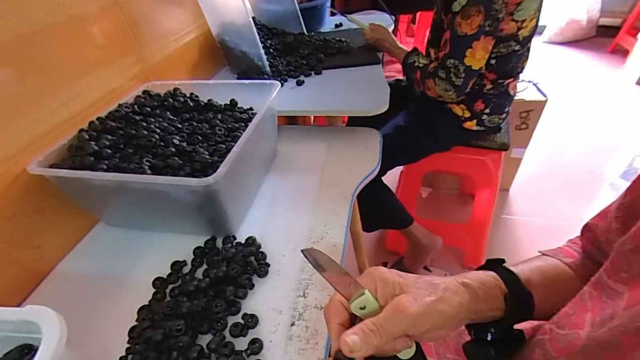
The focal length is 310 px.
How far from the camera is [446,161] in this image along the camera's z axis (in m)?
0.94

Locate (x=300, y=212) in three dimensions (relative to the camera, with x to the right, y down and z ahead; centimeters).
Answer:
(-3.2, 5.5, 52.7)

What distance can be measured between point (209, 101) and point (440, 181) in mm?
1147

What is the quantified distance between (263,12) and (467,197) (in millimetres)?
1161

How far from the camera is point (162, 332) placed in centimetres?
35.9

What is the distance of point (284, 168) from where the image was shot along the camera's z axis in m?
0.62

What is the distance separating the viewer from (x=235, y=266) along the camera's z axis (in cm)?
42.0

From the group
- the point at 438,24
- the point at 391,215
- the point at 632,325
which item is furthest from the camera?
the point at 391,215

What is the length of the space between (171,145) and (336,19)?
92.4 centimetres

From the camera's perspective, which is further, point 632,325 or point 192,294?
point 192,294

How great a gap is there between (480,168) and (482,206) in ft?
0.50

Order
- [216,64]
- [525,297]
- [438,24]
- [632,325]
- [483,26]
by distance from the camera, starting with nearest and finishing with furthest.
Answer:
1. [632,325]
2. [525,297]
3. [483,26]
4. [438,24]
5. [216,64]

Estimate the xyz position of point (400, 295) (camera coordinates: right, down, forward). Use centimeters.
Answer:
(7.0, 9.9, 27.0)

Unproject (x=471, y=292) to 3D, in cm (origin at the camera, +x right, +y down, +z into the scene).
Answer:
(13.6, 10.2, 28.2)

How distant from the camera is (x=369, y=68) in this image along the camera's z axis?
84.9cm

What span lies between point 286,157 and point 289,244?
22.7 cm

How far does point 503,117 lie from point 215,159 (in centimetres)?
76.4

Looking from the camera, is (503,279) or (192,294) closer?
(503,279)

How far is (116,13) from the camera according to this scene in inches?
22.95

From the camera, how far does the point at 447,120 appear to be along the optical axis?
855 mm

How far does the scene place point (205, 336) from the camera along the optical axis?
37.4 cm

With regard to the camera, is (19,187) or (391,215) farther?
(391,215)

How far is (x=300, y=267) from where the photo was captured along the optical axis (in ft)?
1.48
